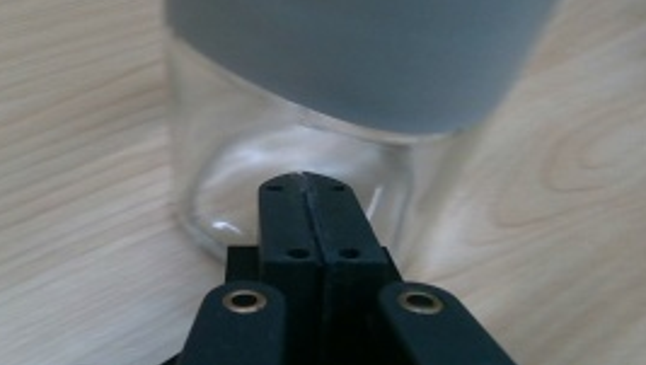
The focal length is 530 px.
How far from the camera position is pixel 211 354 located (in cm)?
6.2

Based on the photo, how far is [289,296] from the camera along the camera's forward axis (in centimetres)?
8.5

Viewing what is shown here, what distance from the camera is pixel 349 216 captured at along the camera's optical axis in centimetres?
10.7

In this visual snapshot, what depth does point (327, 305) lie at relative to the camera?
85mm

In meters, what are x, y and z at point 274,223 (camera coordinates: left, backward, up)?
(0.010, -0.100, -0.008)

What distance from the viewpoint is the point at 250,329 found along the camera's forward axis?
0.068 meters

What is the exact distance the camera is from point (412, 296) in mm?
79

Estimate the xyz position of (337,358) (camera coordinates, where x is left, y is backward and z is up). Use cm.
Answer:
(-0.2, -8.8, -2.9)

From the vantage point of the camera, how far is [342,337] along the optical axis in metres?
0.087

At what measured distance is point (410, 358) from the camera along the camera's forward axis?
6.5cm

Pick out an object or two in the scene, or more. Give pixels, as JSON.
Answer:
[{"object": "glass jar", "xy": [342, 80]}]
